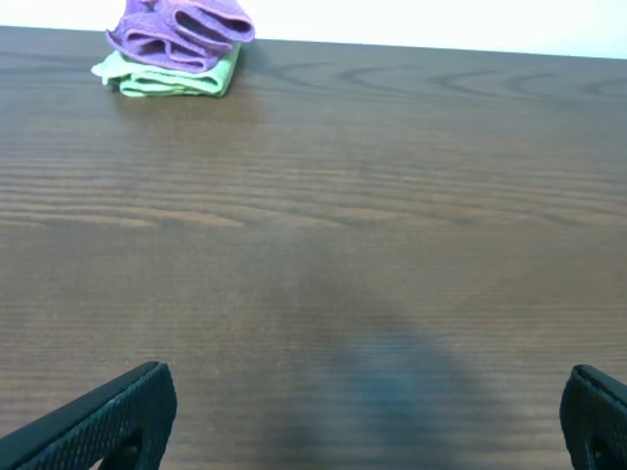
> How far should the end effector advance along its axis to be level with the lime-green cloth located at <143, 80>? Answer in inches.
14.6 in.
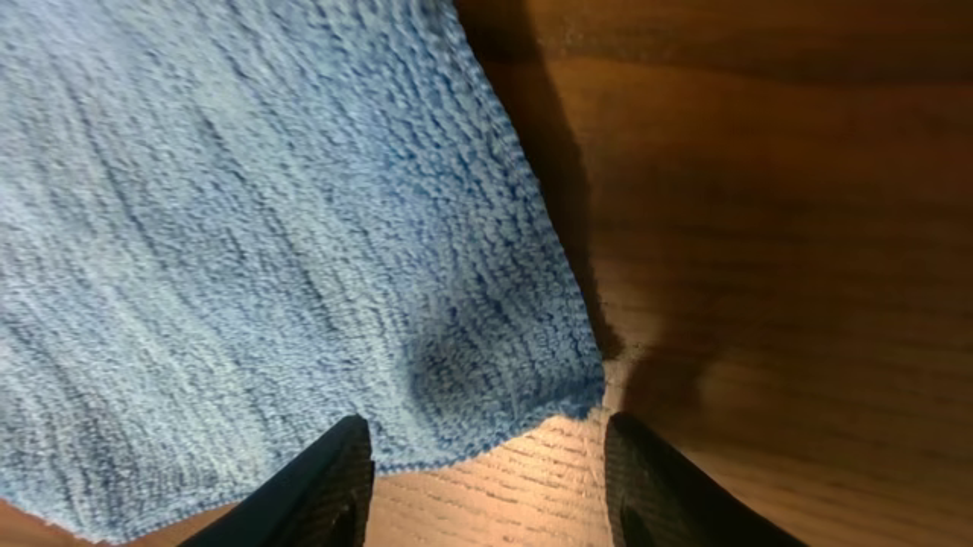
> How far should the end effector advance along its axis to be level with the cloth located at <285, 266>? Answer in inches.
1.3 in.
